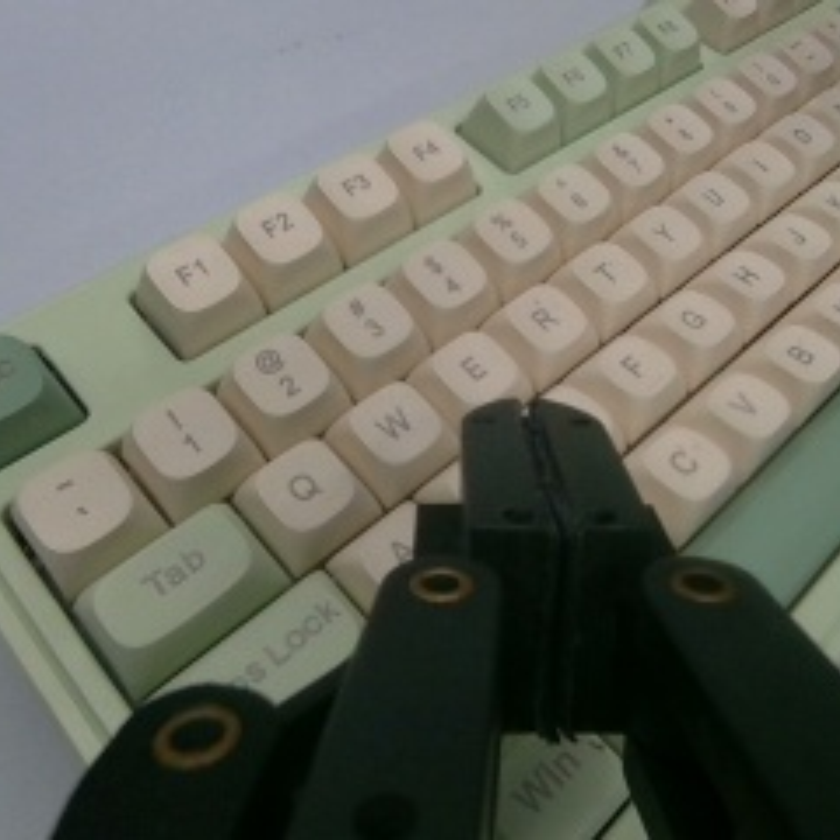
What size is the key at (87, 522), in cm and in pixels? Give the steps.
Real size ≈ 1.8 cm
Opposite edges: (48, 470), (117, 563)
Size in pixels = sqrt((117 - 48)^2 + (563 - 470)^2) = 116 px
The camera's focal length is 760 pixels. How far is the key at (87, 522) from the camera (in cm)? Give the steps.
Distance = focal length * real size / size in pixels = 760 * 1.8 / 116 = 11.8 cm
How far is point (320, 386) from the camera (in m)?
0.13
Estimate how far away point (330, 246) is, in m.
0.15
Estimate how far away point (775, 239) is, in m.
0.17
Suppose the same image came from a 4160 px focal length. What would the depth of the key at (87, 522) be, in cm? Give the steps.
Distance = focal length * real size / size in pixels = 4160 * 1.8 / 116 = 64.6 cm
